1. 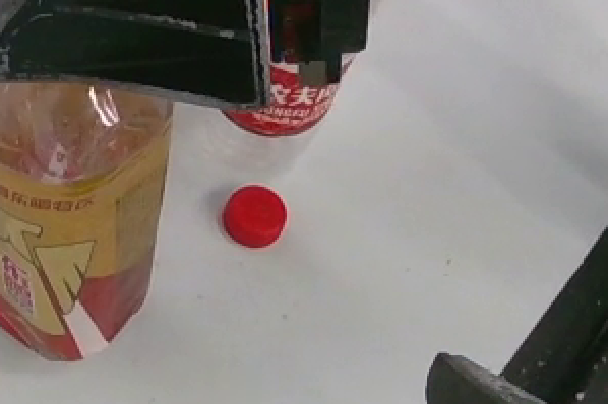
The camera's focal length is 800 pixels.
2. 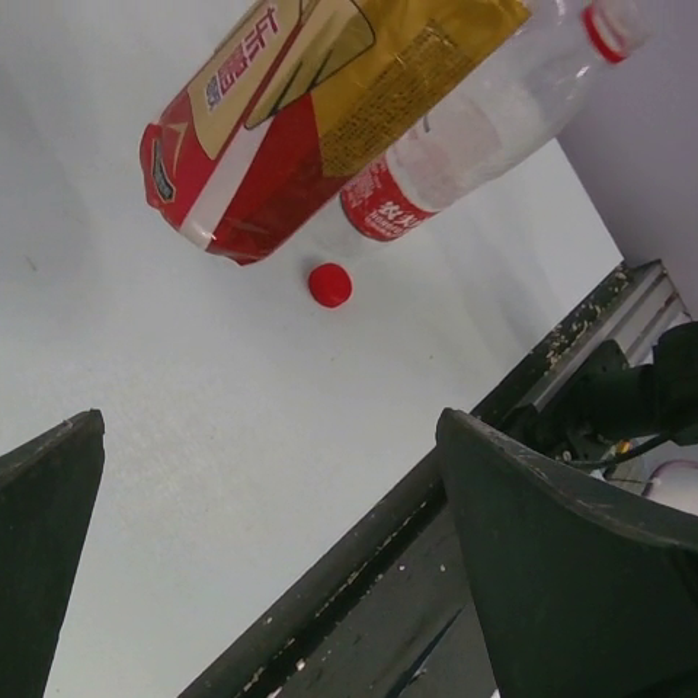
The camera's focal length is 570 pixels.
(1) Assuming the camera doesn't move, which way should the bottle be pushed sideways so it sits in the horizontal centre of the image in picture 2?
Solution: Left
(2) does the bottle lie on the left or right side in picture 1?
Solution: Left
